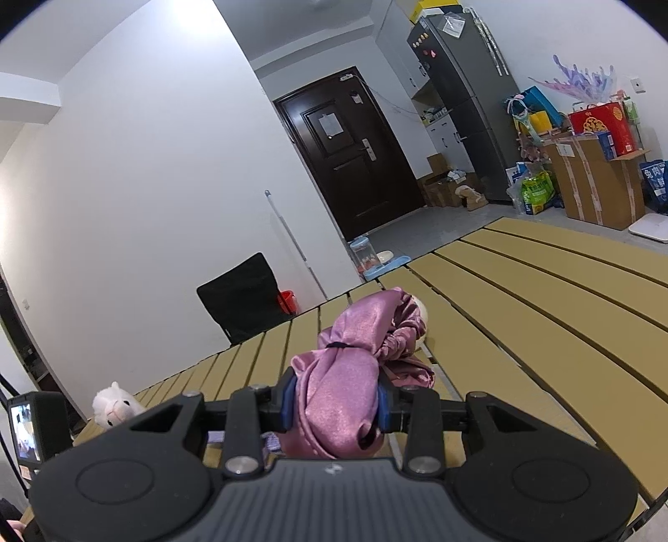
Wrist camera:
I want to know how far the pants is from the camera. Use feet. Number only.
No pants in this image.
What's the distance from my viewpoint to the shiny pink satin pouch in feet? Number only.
0.4
